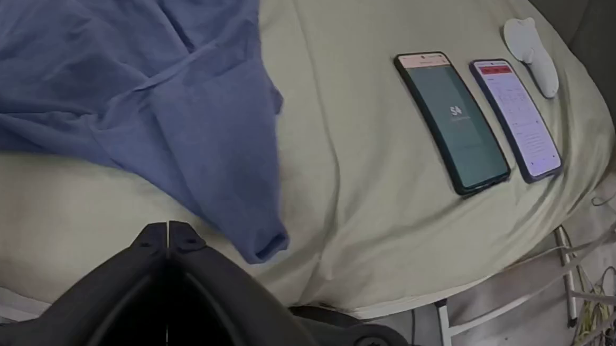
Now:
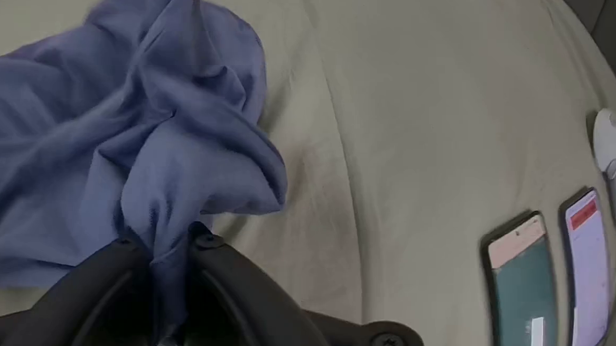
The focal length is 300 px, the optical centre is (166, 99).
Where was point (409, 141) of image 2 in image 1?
[339, 11]
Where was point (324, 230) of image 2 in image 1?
[286, 39]
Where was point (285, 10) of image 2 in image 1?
out of view
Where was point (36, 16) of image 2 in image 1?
out of view
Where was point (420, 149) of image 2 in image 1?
[345, 15]
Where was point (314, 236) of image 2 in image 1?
[281, 41]
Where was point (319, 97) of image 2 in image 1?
out of view
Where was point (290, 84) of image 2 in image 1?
out of view
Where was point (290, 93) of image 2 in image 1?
out of view
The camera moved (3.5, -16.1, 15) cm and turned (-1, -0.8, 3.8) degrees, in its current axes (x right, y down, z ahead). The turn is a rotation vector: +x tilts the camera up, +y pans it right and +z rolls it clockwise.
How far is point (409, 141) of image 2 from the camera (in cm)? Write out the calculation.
Same point in image 1: (339, 11)
Lens distortion: too large to triangulate
Depth by eye ≈ 17.2 cm
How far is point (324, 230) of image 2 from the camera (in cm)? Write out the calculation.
Same point in image 1: (286, 39)
Lens distortion: too large to triangulate
Depth by eye ≈ 15.8 cm
